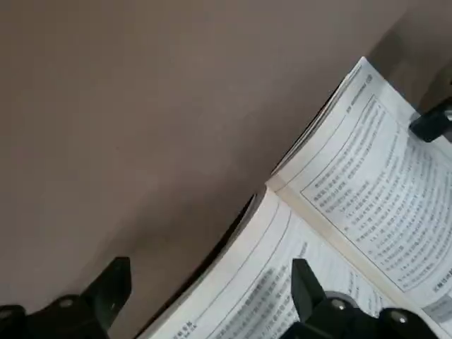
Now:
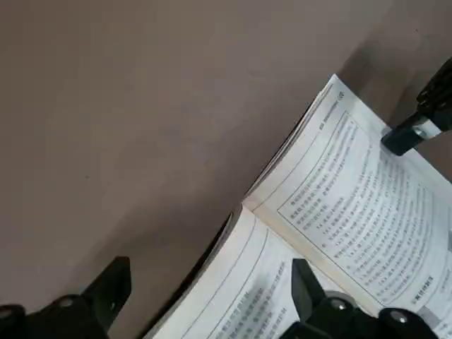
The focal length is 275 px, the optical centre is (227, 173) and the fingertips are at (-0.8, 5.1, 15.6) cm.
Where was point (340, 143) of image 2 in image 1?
[367, 126]
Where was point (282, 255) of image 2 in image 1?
[304, 237]
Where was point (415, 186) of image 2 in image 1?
[443, 173]
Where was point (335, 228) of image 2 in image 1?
[358, 212]
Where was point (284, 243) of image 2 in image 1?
[306, 225]
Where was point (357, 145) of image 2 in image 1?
[384, 130]
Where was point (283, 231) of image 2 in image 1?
[306, 213]
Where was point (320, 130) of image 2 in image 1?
[347, 112]
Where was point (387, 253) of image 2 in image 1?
[411, 239]
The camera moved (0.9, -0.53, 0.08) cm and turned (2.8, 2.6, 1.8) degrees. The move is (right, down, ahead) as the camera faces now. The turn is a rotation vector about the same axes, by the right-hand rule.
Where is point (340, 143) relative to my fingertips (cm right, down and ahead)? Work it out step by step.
Same point in image 1: (367, 126)
Lens distortion: small
Corrected for the turn = (367, 126) rotated by (-2.8, -2.6, -1.8) degrees = (349, 137)
Parallax in x = 349 - 340 = 9 px, too small to triangulate
Depth by eye ≈ 23.5 cm
Right of the camera = (x - centre x) * depth / focal length = (340 - 227) * 23.5 / 275 = 9.7 cm
Down from the camera = (y - centre y) * depth / focal length = (143 - 173) * 23.5 / 275 = -2.6 cm
Offset = (right, down, depth) - fingertips = (9.7, -2.6, 23.5) - (-0.8, 5.1, 15.6) = (10.5, -7.7, 7.9) cm
Is that point where the fingertips would close? no
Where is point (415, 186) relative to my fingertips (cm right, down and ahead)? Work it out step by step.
Same point in image 1: (443, 173)
Lens distortion: small
Corrected for the turn = (443, 173) rotated by (-2.8, -2.6, -1.8) degrees = (424, 180)
Parallax in x = 424 - 415 = 9 px, too small to triangulate
Depth by eye ≈ 25.4 cm
Right of the camera ≈ 17.6 cm
Down from the camera ≈ 1.2 cm
Offset = (right, down, depth) - fingertips = (17.6, 1.2, 25.4) - (-0.8, 5.1, 15.6) = (18.4, -3.9, 9.8) cm
Is that point where the fingertips would close? no
